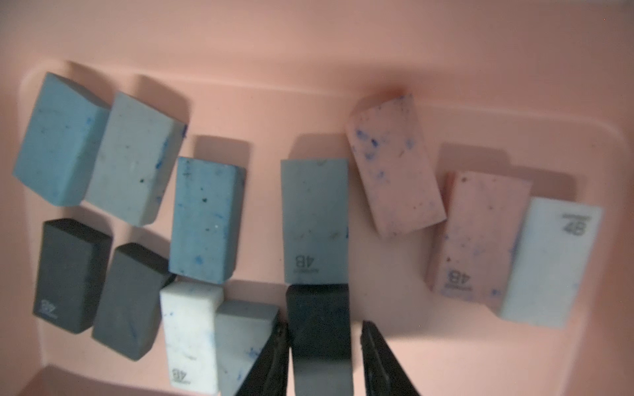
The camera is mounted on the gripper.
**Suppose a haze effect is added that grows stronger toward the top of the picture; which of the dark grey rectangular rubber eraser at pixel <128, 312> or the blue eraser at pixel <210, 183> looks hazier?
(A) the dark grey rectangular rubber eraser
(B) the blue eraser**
B

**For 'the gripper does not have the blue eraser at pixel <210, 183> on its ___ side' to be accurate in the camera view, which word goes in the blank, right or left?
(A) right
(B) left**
A

